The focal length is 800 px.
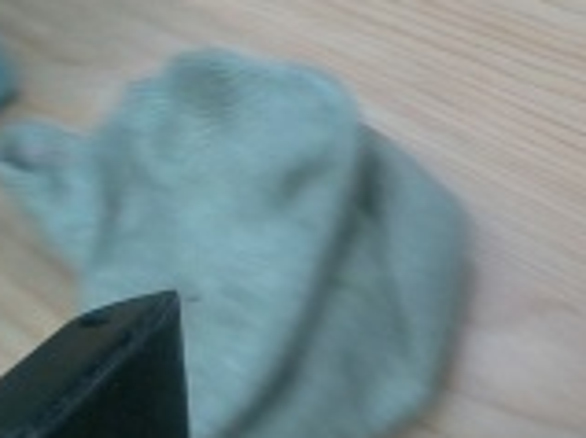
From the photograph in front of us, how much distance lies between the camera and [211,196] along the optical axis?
170 mm

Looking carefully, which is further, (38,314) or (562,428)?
(38,314)

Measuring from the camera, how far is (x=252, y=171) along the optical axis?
0.17 meters

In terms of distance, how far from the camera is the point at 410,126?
0.19m

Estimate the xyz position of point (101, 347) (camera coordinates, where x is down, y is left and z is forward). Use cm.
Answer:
(1.3, 1.9, 8.4)

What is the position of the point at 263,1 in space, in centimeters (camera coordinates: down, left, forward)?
(-5.6, 0.6, 21.8)

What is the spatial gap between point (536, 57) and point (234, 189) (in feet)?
0.27

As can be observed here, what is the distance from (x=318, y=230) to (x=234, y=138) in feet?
0.11

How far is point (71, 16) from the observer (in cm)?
22.7

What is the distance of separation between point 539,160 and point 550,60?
0.03 meters

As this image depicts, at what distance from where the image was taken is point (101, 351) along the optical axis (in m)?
0.08

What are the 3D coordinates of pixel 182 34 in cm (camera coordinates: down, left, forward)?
(-4.6, 2.7, 21.6)

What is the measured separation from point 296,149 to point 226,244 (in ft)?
0.08

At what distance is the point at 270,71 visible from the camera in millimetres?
168

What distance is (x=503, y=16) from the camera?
0.20 meters

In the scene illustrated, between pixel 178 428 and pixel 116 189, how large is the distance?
80 millimetres

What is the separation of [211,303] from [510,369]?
59 mm

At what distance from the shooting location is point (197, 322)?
156 mm

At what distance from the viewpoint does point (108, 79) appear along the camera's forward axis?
21.2 centimetres

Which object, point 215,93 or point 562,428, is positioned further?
point 215,93

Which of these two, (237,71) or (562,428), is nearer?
(562,428)
